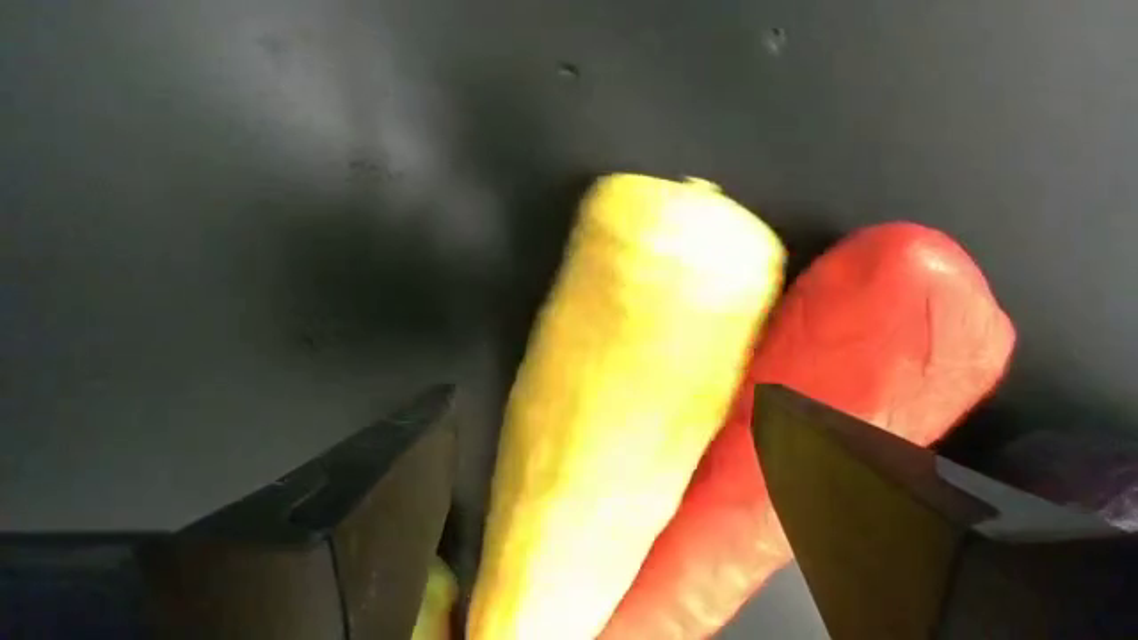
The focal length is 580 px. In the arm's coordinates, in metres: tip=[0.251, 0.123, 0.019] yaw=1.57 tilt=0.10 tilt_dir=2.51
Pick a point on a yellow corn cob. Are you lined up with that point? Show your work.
Yellow corn cob: at (669, 278)
Spot straight below the gripper: (621, 414)
Offset right in the image: about 0.007 m
Offset up in the image: about 0.026 m
Image right, in the arm's axes = (cos(yaw), sin(yaw)) = (cos(1.57), sin(1.57)) = (0.001, 1.000)
Image up, in the arm's axes = (-sin(yaw), cos(yaw)) = (-1.000, 0.001)
Move = offset right * image right + offset up * image up = 0.007 * (0.001, 1.000) + 0.026 * (-1.000, 0.001) = (-0.026, 0.007) m
Target = tip + move = (0.251, 0.123) + (-0.026, 0.007) = (0.225, 0.130) m
Distance to move = sqrt((-0.026)^2 + 0.007^2) = 0.027 m
Lined up (within 0.02 m)? 0.027 >= 0.02, so no
